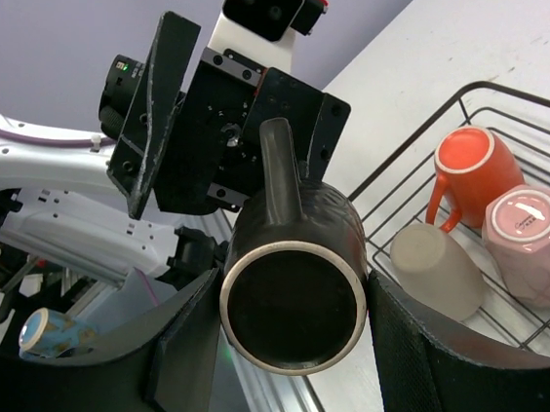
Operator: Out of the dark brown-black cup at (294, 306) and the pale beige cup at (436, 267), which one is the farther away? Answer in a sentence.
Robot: Ranking the dark brown-black cup at (294, 306) and the pale beige cup at (436, 267) by depth, the farther comes out as the pale beige cup.
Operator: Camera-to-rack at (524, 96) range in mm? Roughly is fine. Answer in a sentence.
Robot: The estimated depth of the rack at (524, 96) from the camera is 377 mm.
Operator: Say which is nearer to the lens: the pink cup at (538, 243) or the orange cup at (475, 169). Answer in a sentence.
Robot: Of the pink cup at (538, 243) and the orange cup at (475, 169), the camera is closer to the pink cup.
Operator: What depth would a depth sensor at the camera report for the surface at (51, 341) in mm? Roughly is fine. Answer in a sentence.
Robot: Judging by eye, the surface at (51, 341) is 767 mm from the camera.
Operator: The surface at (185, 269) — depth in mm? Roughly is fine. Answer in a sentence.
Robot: Relative to the camera, the surface at (185, 269) sits at a depth of 545 mm.
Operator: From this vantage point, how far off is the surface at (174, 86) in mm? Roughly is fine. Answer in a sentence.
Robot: Looking through the camera, the surface at (174, 86) is about 208 mm away.
